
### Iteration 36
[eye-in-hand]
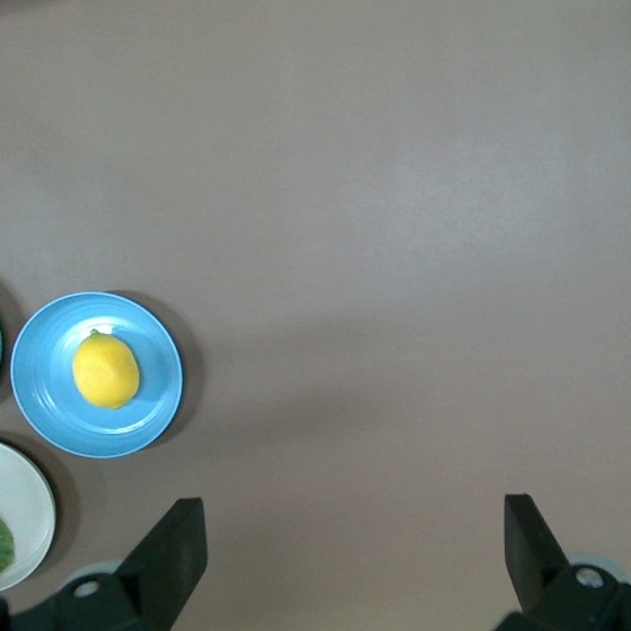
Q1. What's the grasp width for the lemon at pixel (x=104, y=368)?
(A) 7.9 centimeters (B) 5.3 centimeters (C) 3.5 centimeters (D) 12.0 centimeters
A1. A


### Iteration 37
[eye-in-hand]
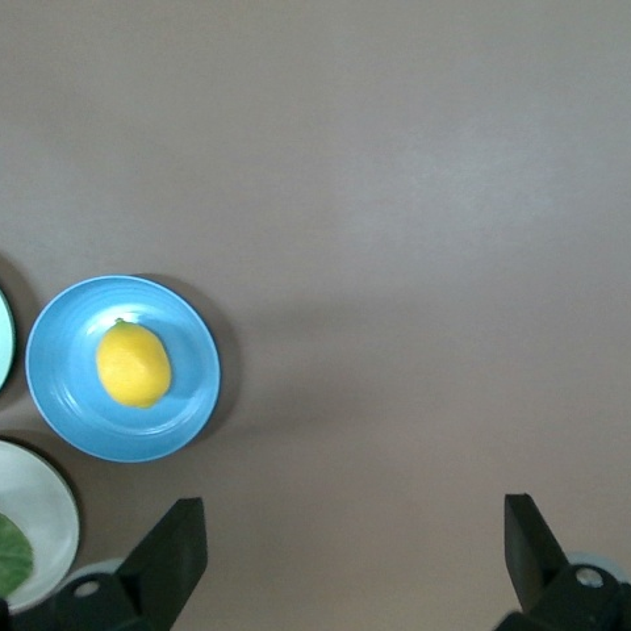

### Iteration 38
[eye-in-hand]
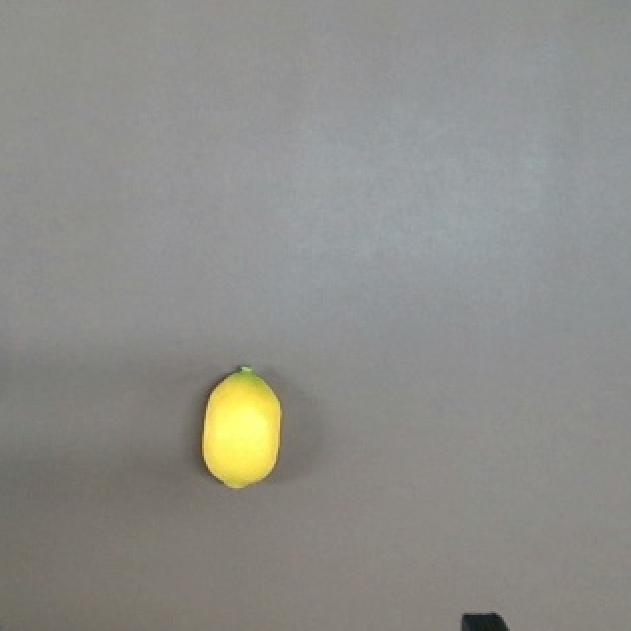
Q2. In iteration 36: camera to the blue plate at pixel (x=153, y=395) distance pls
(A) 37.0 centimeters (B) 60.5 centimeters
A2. B

